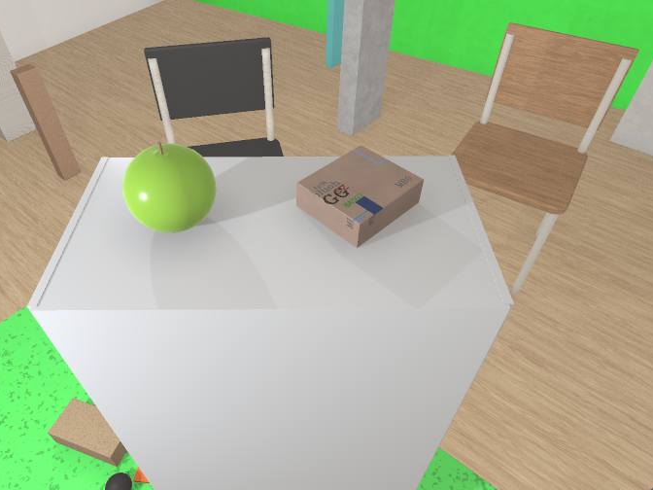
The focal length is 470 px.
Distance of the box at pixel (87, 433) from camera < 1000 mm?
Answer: Yes.
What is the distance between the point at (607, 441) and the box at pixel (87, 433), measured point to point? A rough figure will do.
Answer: 1524 mm.
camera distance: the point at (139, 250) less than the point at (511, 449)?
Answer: Yes.
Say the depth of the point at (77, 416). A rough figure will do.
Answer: 830 mm.
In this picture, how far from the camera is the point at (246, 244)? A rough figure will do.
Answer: 396 mm.
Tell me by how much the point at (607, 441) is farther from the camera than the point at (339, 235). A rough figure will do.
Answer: 1131 mm.
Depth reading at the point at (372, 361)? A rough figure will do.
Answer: 408 mm.
